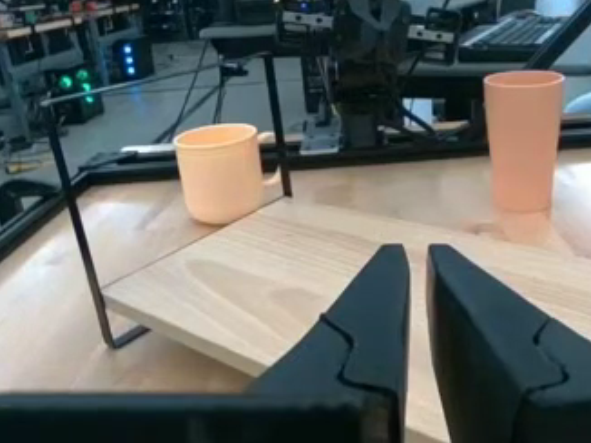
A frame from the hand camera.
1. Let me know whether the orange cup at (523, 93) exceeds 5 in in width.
No
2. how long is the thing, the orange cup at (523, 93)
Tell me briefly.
At its longest, the orange cup at (523, 93) measures roughly 5.7 in.
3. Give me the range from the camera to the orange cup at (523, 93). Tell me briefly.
The distance from the camera to the orange cup at (523, 93) is 21.3 in.
